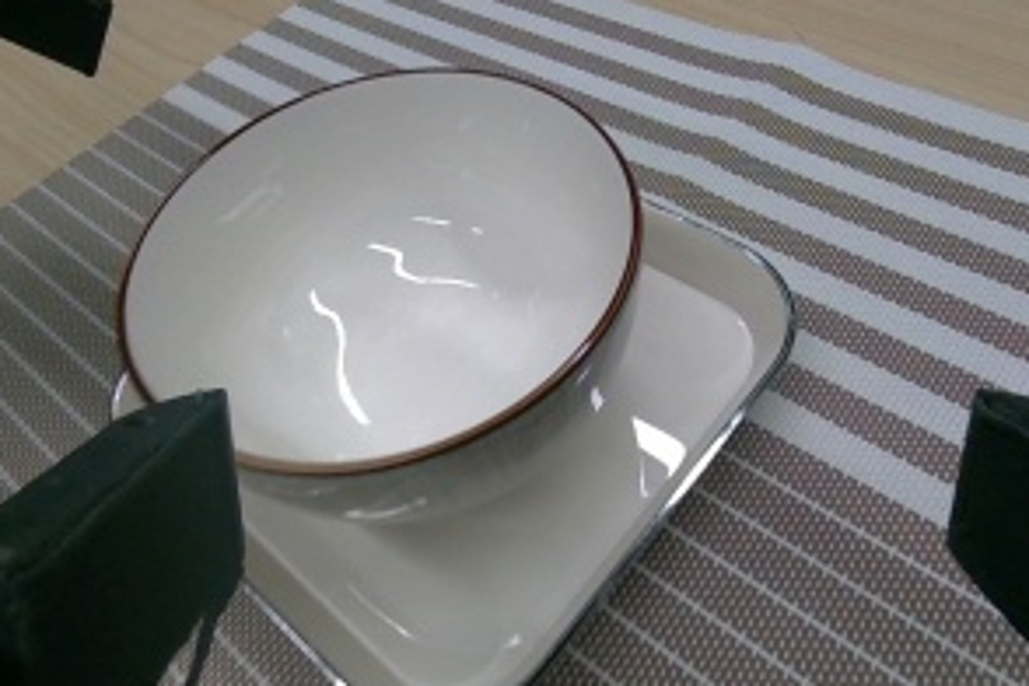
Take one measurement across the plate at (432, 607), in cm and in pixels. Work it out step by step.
Actual size ≈ 14.9 cm
Edge pixels: (305, 646), (794, 302)
Size in pixels = √((794 − 305)² + (646 − 302)²) = 598 px
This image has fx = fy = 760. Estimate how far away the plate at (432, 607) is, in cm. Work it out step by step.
Distance = focal length × actual size ÷ size in pixels = 760 × 14.9 ÷ 598 = 18.9 cm
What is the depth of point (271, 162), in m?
0.195
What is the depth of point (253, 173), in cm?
19.4
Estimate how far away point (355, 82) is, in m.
0.197
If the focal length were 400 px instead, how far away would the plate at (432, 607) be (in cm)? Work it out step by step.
Distance = focal length × actual size ÷ size in pixels = 400 × 14.9 ÷ 598 = 10.0 cm
